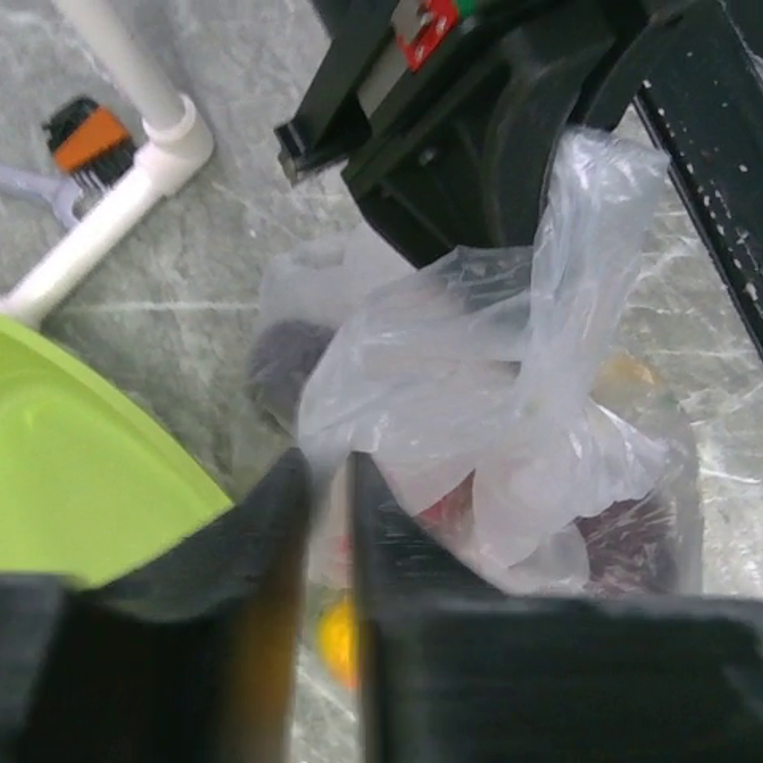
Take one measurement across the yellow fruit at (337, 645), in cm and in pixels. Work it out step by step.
Physical span ≈ 3.9 cm
Edges: (336, 603), (338, 679)
Apparent span = √((338 - 336)² + (679 - 603)²) = 76 px
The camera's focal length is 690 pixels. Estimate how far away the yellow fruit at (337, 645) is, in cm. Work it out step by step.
Distance = focal length · physical span / apparent span = 690 · 3.9 / 76 = 35.4 cm
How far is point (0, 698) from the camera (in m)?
0.03
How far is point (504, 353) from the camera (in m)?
0.18
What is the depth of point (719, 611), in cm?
3.3
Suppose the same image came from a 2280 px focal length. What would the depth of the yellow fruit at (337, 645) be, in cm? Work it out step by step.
Distance = focal length · physical span / apparent span = 2280 · 3.9 / 76 = 117.0 cm
